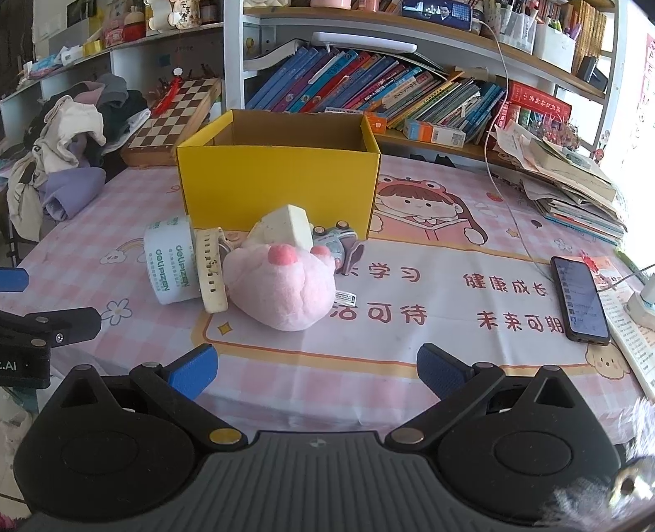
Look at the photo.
Please report the distance between the lens and the spot at (418,39).
about 642 mm
I'd like the distance from the camera to the spot at (230,360).
about 249 mm
Would the spot at (394,203) be farther from the viewpoint than the spot at (186,105)?
no
Which is farther away in this picture, the spot at (172,129) or the spot at (85,288)?
the spot at (172,129)
How far are the spot at (418,39) and the spot at (172,129) from each other?
about 662 mm
The spot at (180,231): less than 100 mm from camera?
no
